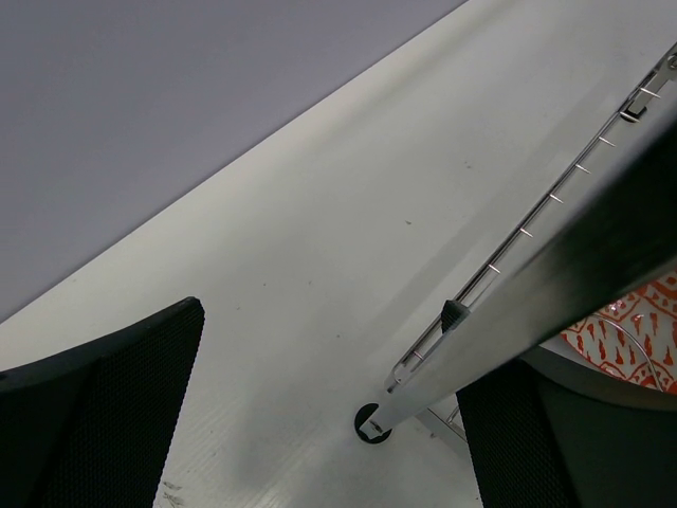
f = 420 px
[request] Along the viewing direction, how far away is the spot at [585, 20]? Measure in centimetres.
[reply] 45.5 cm.
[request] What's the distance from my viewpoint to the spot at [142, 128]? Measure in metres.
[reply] 0.268 m.
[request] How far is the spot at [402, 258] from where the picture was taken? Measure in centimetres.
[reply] 31.3 cm.
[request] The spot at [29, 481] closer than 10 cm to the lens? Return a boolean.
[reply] True
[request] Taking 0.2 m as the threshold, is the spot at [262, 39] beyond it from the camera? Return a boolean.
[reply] True
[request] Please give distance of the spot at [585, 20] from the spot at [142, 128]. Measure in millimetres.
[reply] 479 mm.
